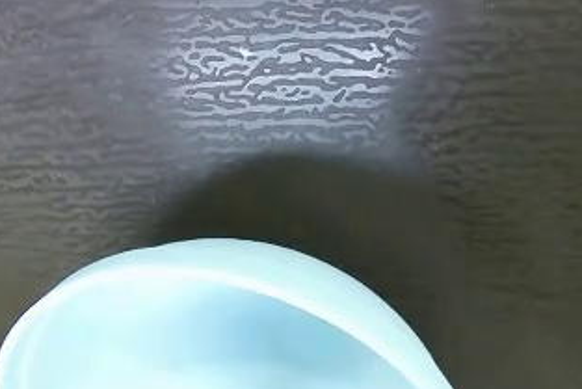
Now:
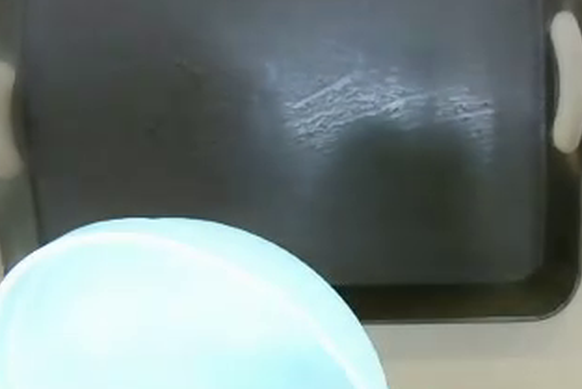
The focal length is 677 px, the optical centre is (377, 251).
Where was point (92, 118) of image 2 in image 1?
out of view
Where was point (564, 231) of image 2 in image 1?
out of view
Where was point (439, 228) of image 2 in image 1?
out of view
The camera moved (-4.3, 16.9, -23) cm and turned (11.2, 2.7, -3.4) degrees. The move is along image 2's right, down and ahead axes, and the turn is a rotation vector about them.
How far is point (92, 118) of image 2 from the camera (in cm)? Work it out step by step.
Same point in image 1: out of view, so can't triangulate
Depth ≈ 42.5 cm
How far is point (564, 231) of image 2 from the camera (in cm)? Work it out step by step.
Same point in image 1: out of view, so can't triangulate
Depth ≈ 40.8 cm
